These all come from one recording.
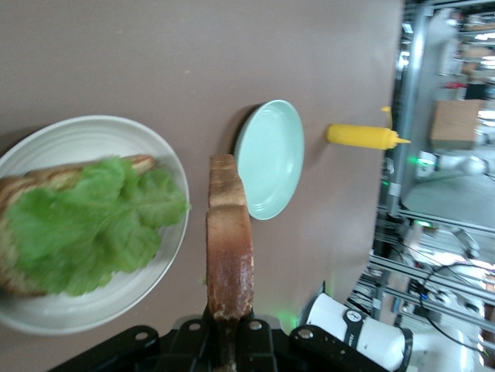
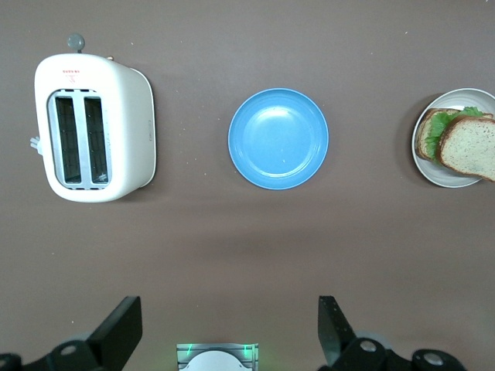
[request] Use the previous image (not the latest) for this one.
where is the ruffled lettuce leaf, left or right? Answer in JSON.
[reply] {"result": "left"}
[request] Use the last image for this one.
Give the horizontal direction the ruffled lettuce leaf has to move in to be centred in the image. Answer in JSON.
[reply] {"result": "left"}
